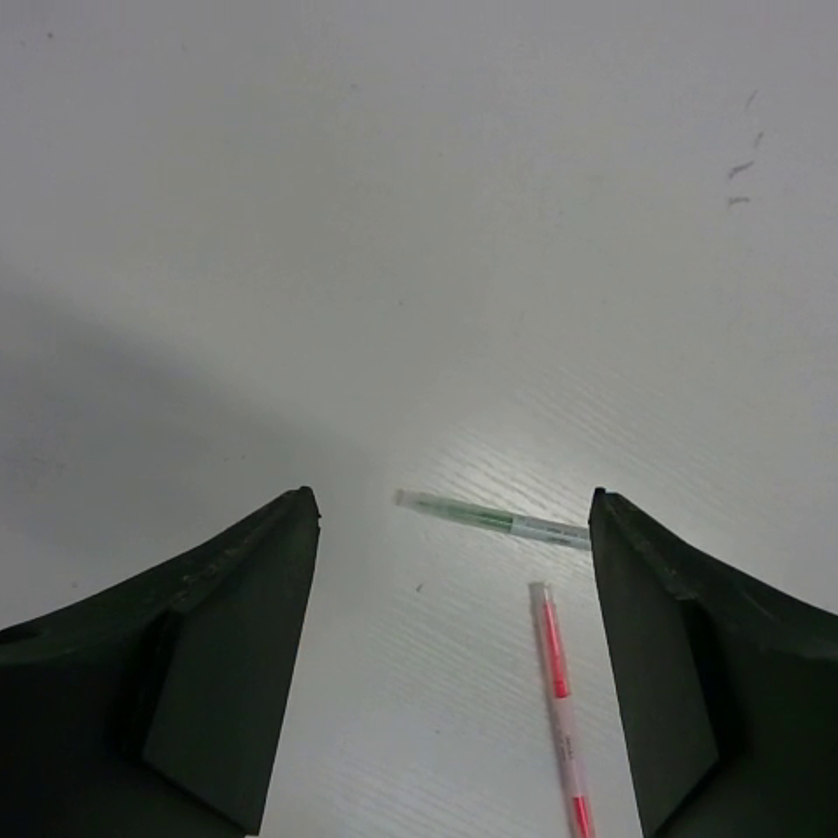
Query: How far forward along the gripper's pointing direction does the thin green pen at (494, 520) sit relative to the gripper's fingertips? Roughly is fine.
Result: About 9 centimetres
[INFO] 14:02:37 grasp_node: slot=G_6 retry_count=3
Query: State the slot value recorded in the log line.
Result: The slot value is G_6.
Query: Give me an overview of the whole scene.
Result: Two dark gripper fingers reach in from the lower corners over a pale, mostly bare surface. Two slender pen-like items, one greenish and one pinkish-red, lie near the right finger. A soft shadow falls across the left side, and a few small dark marks are visible at the upper right.
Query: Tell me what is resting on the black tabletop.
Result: The surface is actually a pale grey-white rather than black, and two thin pen-like sticks are lying on it.
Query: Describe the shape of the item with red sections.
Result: It is long, thin and straight, like a slender rod.
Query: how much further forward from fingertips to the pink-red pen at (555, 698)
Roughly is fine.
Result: About 3 centimetres
